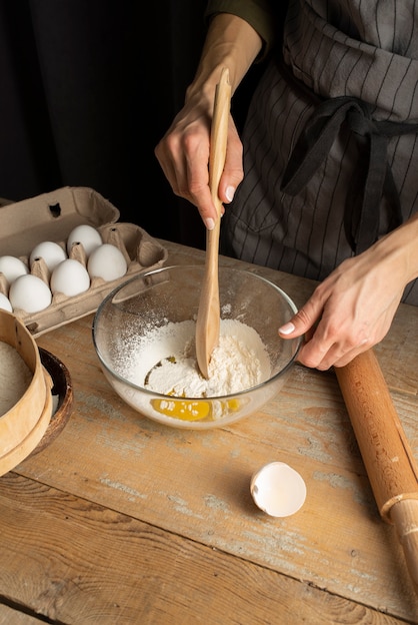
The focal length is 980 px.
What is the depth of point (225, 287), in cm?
97.9
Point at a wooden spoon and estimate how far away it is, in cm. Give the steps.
Location: (211, 235)
Edge pixels: (205, 375), (223, 70)
Span in pixels = sqrt((223 - 205)^2 + (375 - 70)^2) = 306 px
Real span ≈ 27.8 cm
Depth = focal length * real span / span in pixels = 980 * 27.8 / 306 = 89.0 cm
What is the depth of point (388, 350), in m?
0.956
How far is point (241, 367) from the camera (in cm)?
91.6
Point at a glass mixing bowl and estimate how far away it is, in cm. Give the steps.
Location: (174, 312)
Edge pixels: (94, 341), (300, 341)
Span in pixels = 300 - 94 = 206 px
Real span ≈ 19.8 cm
Depth = focal length * real span / span in pixels = 980 * 19.8 / 206 = 94.2 cm
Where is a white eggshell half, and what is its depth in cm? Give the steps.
Location: (278, 489)
Edge pixels: (254, 473), (301, 506)
Span in pixels = sqrt((301 - 254)^2 + (506 - 473)^2) = 57 px
Real span ≈ 4.8 cm
Depth = focal length * real span / span in pixels = 980 * 4.8 / 57 = 82.5 cm
